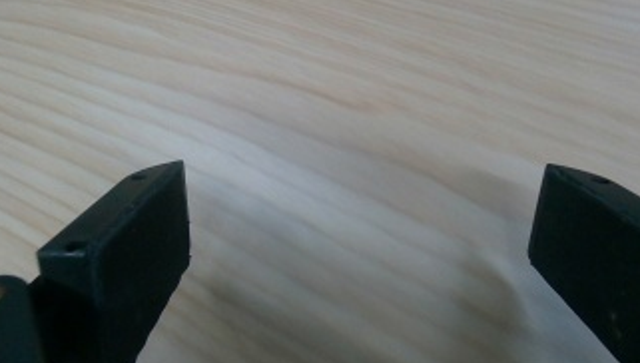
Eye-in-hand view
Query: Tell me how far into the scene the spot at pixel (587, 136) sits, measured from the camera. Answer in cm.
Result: 12.9 centimeters.
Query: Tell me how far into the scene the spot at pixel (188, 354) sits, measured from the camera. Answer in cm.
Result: 10.2 centimeters.
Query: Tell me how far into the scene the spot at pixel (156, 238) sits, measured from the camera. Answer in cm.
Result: 7.8 centimeters.
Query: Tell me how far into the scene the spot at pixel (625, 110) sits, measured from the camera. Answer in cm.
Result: 13.3 centimeters.
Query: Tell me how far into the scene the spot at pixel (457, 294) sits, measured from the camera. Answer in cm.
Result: 10.8 centimeters.
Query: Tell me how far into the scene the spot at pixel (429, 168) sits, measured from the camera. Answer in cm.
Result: 12.4 centimeters.
